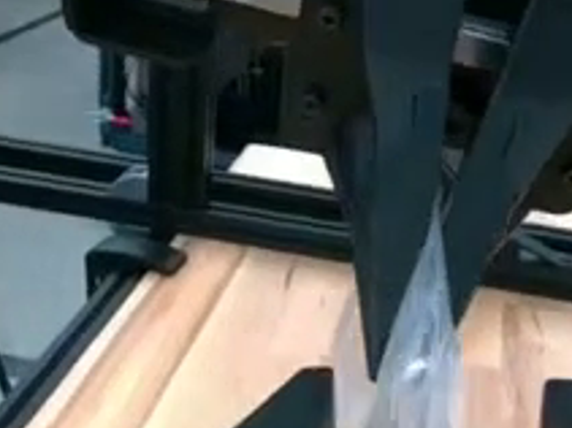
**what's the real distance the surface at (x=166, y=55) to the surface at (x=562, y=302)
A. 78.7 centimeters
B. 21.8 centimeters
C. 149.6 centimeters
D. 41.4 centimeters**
D

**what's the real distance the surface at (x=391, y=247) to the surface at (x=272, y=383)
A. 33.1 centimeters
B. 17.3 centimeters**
A

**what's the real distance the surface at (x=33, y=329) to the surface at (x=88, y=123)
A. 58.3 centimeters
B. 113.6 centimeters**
B

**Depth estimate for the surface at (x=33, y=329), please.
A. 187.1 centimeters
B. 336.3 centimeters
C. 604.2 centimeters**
A

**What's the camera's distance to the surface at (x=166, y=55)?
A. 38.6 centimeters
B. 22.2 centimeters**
B

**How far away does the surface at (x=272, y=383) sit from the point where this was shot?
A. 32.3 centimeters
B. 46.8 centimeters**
B

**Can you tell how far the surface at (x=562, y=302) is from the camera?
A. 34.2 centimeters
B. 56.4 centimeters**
B

